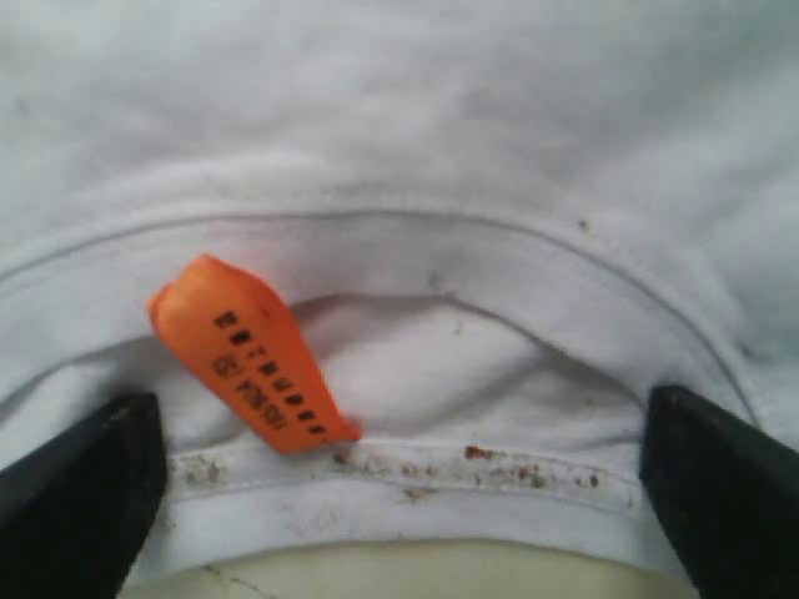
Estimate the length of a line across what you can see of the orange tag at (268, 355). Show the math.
True size: about 1.8 cm
Edges: (223, 399), (299, 327)
Apparent size = sqrt((299 - 223)^2 + (399 - 327)^2) = 105 px
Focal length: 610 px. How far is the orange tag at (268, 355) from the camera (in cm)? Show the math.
Depth = focal length * true size / apparent size = 610 * 1.8 / 105 = 10.5 cm
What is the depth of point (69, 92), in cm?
9.2
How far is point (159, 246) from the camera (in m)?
0.10
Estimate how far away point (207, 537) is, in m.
0.12
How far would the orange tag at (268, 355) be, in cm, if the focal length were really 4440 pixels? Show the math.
Depth = focal length * true size / apparent size = 4440 * 1.8 / 105 = 76.1 cm
